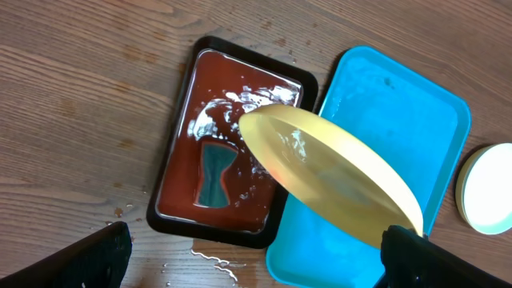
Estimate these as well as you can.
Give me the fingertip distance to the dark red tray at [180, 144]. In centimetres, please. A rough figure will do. Approximately 30 cm.
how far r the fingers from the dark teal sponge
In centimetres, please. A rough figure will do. Approximately 29 cm.
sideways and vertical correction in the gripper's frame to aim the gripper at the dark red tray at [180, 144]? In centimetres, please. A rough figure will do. 11 cm left; 9 cm down.
